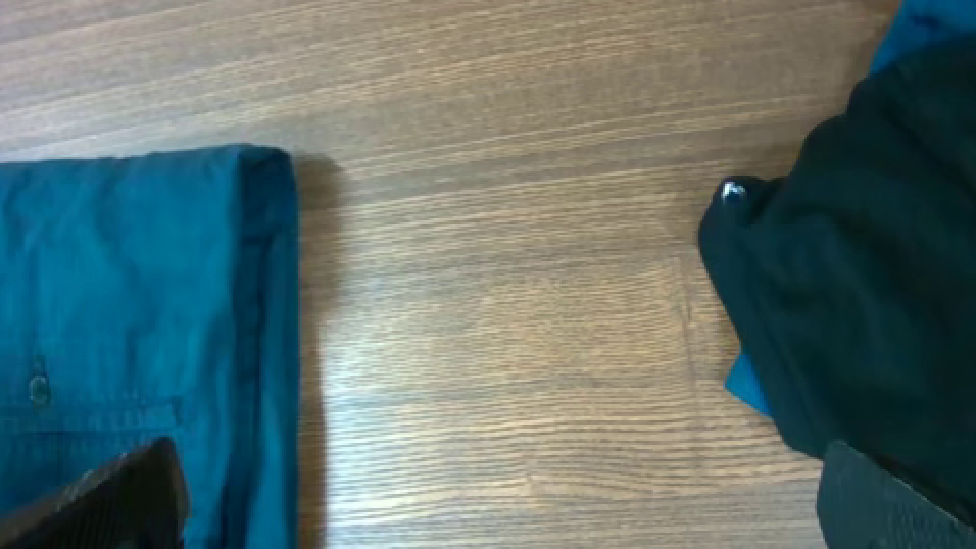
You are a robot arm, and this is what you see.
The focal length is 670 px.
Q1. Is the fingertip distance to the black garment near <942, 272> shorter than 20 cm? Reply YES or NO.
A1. NO

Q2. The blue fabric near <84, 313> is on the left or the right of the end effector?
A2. Going by the photo, left.

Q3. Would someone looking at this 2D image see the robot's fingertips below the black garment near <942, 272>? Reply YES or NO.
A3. YES.

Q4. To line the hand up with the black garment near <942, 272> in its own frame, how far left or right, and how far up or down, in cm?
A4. Move the gripper 16.9 cm right and 5.4 cm down.

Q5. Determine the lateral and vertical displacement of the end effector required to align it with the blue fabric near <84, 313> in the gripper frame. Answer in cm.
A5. In the gripper frame, pointing the fingers straight at the blue fabric near <84, 313> calls for a shift of 19.7 cm left and 8.7 cm down.

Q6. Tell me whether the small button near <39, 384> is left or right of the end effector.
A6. Left, as far as I can tell.

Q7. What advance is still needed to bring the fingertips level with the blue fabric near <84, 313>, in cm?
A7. 18.2 cm.

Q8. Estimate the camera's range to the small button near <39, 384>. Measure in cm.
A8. Somewhere near 30.3 cm.

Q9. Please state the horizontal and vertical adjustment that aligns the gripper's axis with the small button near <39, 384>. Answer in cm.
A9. To line the gripper up with the small button near <39, 384> in its own frame, it should move 22.1 cm left and 12.0 cm down.

